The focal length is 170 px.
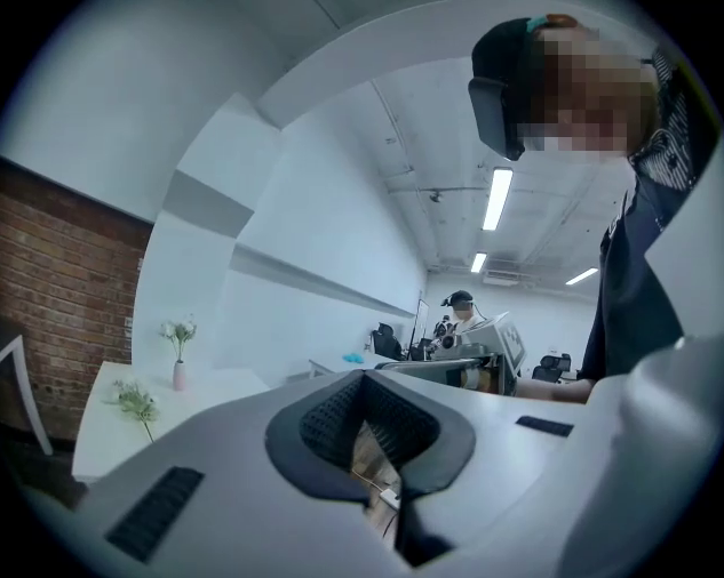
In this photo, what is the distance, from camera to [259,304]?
45.18 inches

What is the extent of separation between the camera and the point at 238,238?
0.82 m

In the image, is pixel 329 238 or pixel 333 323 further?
pixel 333 323

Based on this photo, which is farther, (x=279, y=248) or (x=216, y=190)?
(x=279, y=248)

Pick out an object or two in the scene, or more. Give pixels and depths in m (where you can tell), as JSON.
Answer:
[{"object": "small pink vase", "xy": [180, 374]}, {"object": "white table", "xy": [223, 388], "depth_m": 0.620}]

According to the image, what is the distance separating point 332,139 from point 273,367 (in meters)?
2.11

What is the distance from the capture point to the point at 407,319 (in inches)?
172.13

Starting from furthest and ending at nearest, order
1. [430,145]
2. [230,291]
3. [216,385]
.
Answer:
[430,145]
[230,291]
[216,385]

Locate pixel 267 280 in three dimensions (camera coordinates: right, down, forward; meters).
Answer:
(-0.703, -0.064, 1.186)

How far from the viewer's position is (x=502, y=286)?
4.42 m

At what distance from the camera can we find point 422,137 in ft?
5.09

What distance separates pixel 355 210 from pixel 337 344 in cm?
156.2

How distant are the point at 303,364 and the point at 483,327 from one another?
1729 millimetres

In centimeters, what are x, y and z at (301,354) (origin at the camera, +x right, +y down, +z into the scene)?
(-58.0, 63.2, 154.8)

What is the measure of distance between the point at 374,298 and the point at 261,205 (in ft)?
5.98

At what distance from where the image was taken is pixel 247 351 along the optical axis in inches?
42.75

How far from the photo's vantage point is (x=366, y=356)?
1881 mm

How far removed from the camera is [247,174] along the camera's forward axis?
2.126 ft
